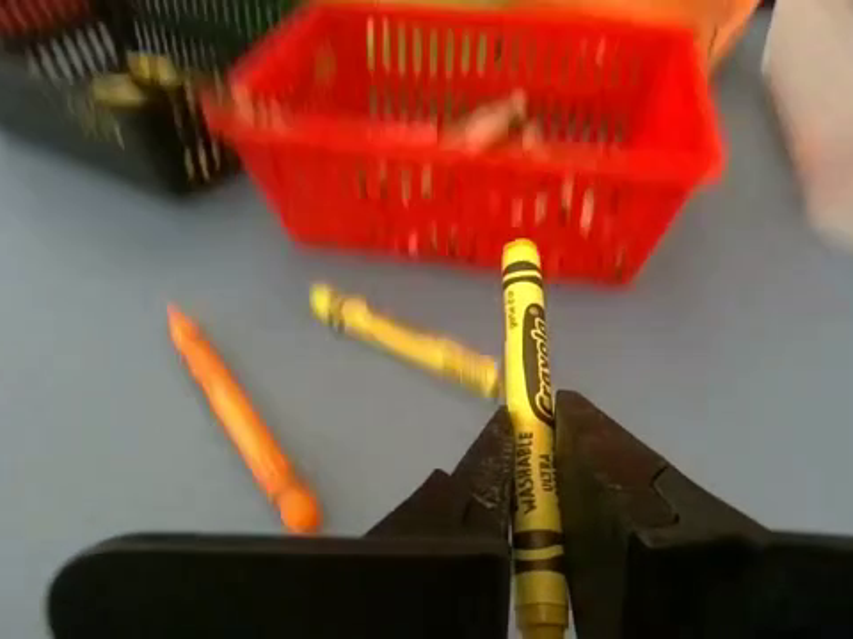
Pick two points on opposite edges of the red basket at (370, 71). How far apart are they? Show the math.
Physical size ~ 14.8 cm
Edge pixels: (207, 103), (720, 164)
Apparent size = sqrt((720 - 207)**2 + (164 - 103)**2) = 517 px
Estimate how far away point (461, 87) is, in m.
0.252
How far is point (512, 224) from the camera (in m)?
0.182
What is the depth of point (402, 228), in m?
0.194
